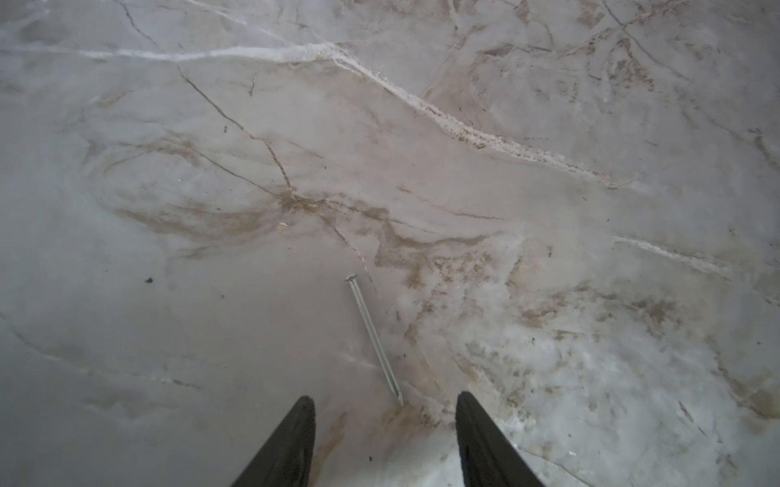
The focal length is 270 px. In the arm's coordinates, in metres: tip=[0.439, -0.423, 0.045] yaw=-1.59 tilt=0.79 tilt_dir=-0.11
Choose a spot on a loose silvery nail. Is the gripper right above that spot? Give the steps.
Loose silvery nail: pixel (373, 337)
Spot straight below the gripper: (378, 394)
Offset right in the picture: about -0.002 m
Offset up in the picture: about 0.023 m
Picture right, in the arm's axes = (cos(yaw), sin(yaw)) = (cos(-1.59), sin(-1.59)) = (-0.019, -1.000)
Picture up, in the arm's axes = (-sin(yaw), cos(yaw)) = (1.000, -0.019)
Move = offset right * picture right + offset up * picture up = -0.002 * (-0.019, -1.000) + 0.023 * (1.000, -0.019) = (0.023, 0.002) m
Target = tip + move = (0.439, -0.423) + (0.023, 0.002) = (0.462, -0.421) m
Length of the move = sqrt(0.023^2 + 0.002^2) = 0.023 m
Lined up (within 0.02 m)? 0.023 >= 0.02, so no
